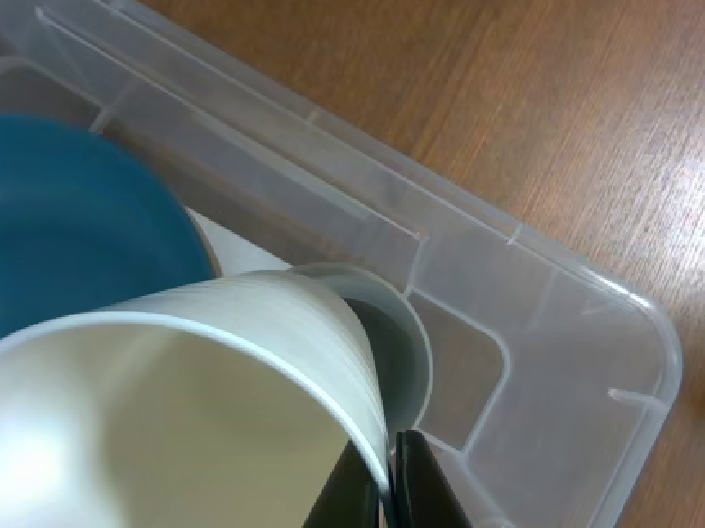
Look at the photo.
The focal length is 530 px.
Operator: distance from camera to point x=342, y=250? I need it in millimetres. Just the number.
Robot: 314
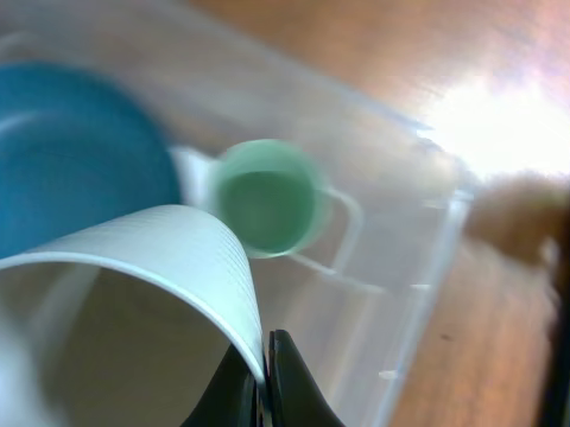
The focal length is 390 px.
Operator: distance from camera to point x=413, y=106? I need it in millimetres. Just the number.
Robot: 387
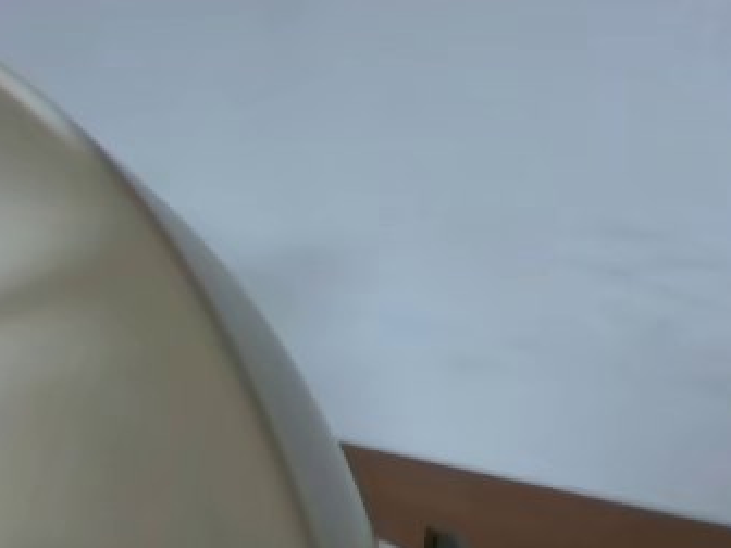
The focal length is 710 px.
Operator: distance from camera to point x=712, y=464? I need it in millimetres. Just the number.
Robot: 408
